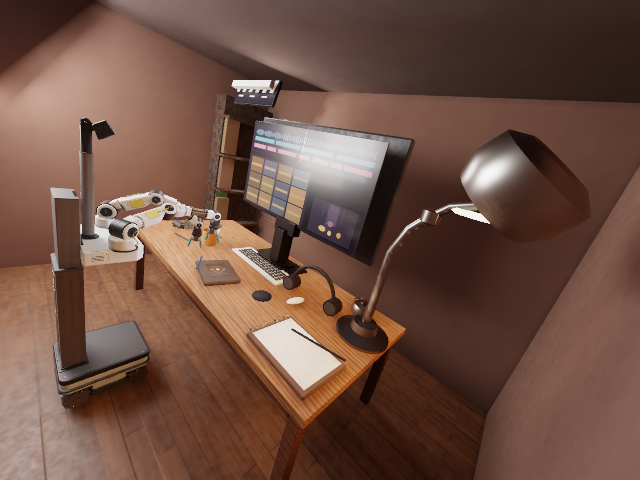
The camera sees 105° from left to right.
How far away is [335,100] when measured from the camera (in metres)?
3.062

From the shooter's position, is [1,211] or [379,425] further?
[1,211]

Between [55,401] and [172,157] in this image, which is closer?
[55,401]

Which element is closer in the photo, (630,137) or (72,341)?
(72,341)

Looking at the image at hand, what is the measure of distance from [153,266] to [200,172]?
1.406 metres

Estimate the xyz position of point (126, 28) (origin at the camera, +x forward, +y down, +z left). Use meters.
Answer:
(2.450, -2.104, 1.925)

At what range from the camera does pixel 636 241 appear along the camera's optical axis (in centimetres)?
112.4

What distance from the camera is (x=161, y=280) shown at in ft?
9.533

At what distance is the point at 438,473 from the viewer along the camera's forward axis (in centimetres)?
166.3

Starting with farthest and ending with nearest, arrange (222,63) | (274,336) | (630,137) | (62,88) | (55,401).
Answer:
(222,63) > (62,88) > (630,137) > (55,401) > (274,336)

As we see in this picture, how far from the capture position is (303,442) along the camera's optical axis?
5.363 ft

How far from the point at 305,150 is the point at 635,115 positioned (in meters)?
2.217

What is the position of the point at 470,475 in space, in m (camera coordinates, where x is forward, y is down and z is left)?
(1.703, 1.628, -1.040)

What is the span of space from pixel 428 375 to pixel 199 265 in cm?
244.5

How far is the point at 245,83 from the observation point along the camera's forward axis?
220.7cm

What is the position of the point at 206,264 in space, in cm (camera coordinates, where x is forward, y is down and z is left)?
(193.0, 19.2, 88.9)

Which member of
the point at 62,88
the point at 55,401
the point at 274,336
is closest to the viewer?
the point at 274,336

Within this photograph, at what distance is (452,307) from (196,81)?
152.95 inches

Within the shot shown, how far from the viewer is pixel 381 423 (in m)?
1.900

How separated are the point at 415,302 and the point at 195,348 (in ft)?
7.048

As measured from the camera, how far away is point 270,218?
402.9 cm

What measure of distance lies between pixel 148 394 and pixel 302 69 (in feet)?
10.264

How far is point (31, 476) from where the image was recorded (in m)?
1.189
